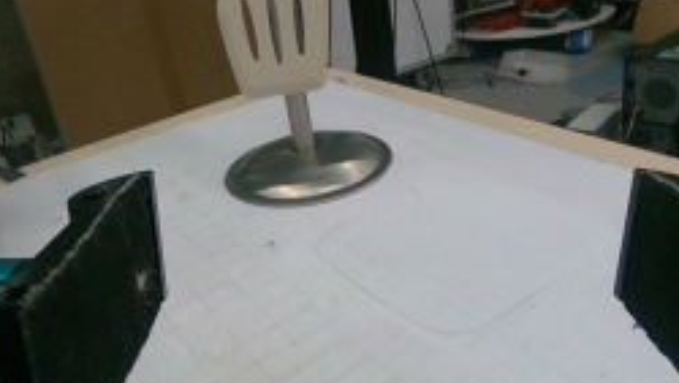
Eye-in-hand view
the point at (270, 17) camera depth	451 millimeters
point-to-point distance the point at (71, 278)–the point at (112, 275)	11 millimeters
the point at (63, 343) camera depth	69 millimeters
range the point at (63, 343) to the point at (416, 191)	397 millimeters
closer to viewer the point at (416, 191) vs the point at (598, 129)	The point at (416, 191)
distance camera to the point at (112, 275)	82 millimeters
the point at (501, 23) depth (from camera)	2907 millimeters
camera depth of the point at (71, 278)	71 millimeters
